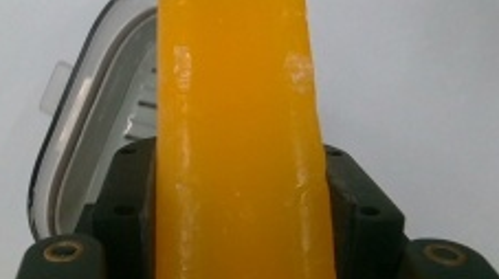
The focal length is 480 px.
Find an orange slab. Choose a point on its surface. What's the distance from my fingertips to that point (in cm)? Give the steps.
Where the fingertips would meet: at (216, 170), depth ≈ 10.8 cm
Orange slab: at (240, 214), depth ≈ 8.7 cm
Ahead = object depth - fingertip depth = 8.7 - 10.8 = -2.1 cm
Right of the fingertips ≈ 0.3 cm
Down from the fingertips ≈ 0.9 cm
Straight-line distance = √(ahead² + right² + down²) = √((-2.1)² + 0.3² + 0.9²) = 2.3 cm
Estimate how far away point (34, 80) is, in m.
0.25
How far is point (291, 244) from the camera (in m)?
0.09
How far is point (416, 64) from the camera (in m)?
0.23
